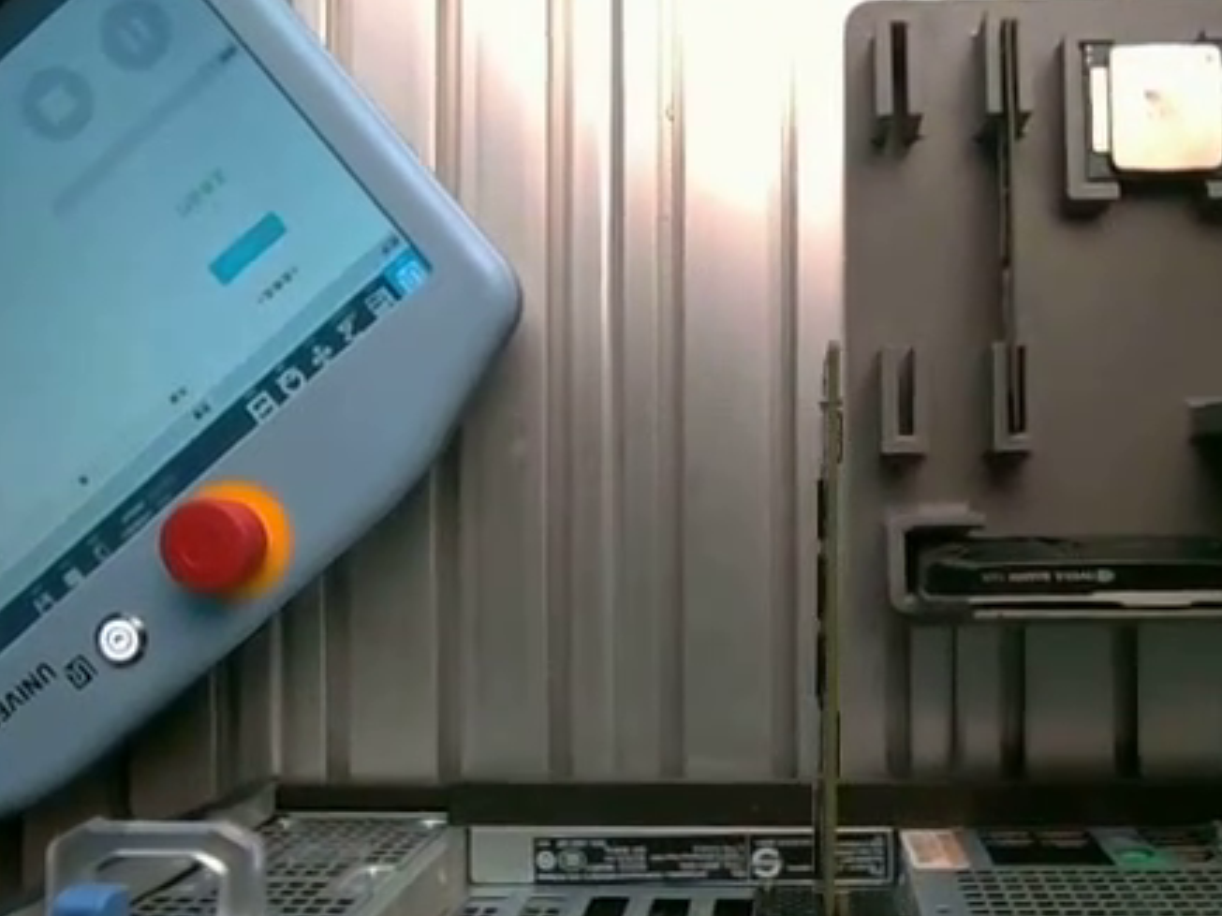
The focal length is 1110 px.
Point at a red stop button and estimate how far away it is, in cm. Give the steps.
Pixel: (212, 540)
Edges: (161, 546), (268, 546)
Size in pixels = 268 − 161 = 107 px
Real size ≈ 3.1 cm
Distance = focal length × real size ÷ size in pixels = 1110 × 3.1 ÷ 107 = 32.2 cm
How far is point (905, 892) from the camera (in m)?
0.33
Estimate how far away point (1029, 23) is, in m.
0.38
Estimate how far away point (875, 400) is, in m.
0.38
